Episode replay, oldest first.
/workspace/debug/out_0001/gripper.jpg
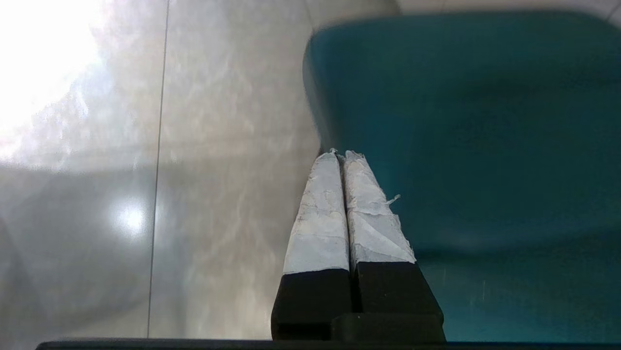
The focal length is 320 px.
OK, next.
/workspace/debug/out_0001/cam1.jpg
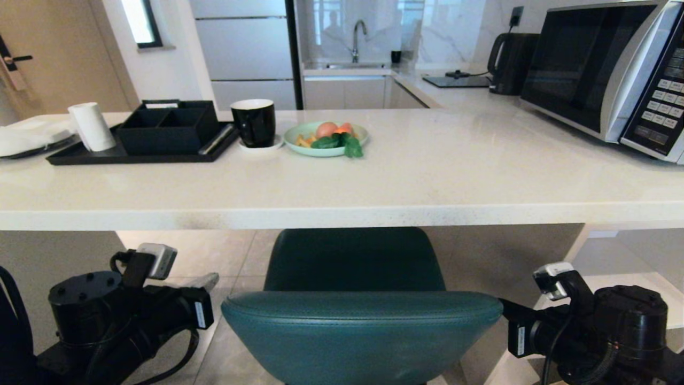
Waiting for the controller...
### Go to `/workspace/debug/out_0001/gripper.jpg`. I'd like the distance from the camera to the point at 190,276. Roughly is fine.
77 cm

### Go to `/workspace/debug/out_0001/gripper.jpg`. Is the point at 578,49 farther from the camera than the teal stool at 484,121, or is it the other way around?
The point at 578,49

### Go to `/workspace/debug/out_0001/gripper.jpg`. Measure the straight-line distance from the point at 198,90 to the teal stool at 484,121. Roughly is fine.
101 cm

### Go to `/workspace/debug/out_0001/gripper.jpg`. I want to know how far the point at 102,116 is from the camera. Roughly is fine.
100 cm

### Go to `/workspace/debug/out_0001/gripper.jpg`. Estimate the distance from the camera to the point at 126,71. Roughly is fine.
111 cm

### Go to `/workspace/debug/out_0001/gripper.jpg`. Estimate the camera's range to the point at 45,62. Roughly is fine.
110 cm

